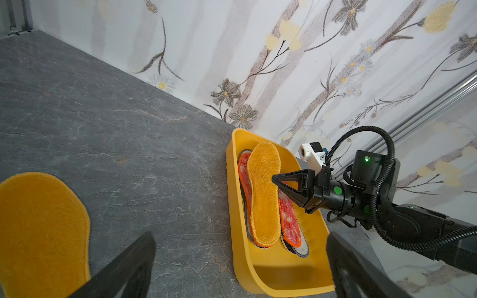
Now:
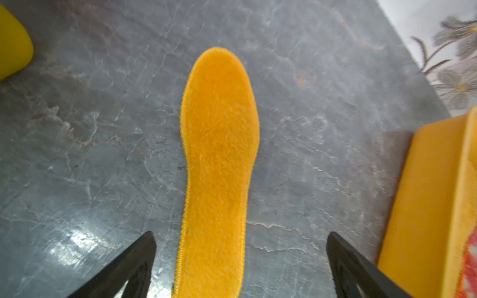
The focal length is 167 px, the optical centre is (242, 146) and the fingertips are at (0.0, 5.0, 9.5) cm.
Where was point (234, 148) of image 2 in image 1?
[59, 239]
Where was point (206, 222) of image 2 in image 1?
out of view
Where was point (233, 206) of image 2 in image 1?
[71, 284]
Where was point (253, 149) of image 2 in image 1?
[83, 229]
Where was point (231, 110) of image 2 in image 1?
[47, 213]
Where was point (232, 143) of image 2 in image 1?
[55, 237]
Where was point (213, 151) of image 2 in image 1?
[33, 254]
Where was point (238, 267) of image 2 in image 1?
out of view
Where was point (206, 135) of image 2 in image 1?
[19, 246]
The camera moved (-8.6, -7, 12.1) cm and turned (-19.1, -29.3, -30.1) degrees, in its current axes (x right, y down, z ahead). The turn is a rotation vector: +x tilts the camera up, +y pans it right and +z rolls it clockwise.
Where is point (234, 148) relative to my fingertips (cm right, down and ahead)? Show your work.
Same point in image 1: (59, 239)
Lens distortion: small
Without the rotation = (59, 239) rotated by (19.1, 29.3, 30.1) degrees = (186, 110)
Shift in x = 186 - 234 = -48 px
Pixels from centre = 186 - 242 = -56 px
Depth = (focal length × move right - pixels from centre × move ahead) / shift = (167 × (-8.6) - (-56) × 12.1) / (-48) = (-1436.2 - (-677.6)) / (-48) = -758.6 / (-48) = 15.8 cm
Right of the camera = (x - centre x) × depth / focal length = (234 - 242) × 15.8 / 167 = -0.8 cm
Down from the camera = (y - centre y) × depth / focal length = (148 - 146) × 15.8 / 167 = 0.2 cm
Offset = (right, down, depth) - fingertips = (-0.8, 0.2, 15.8) - (0.0, 5.0, 9.5) = (-0.8, -4.8, 6.3) cm
If I closed now, would that point be between the fingertips? no
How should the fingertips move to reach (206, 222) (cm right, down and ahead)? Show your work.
Same point in image 1: out of view, so can't triangulate
Depth by eye ≈ 14.6 cm
Right of the camera ≈ -3.2 cm
Down from the camera ≈ 6.2 cm
Offset = (right, down, depth) - fingertips = (-3.2, 6.2, 14.6) - (0.0, 5.0, 9.5) = (-3.2, 1.2, 5.1) cm
If I closed now, would that point be between the fingertips? no
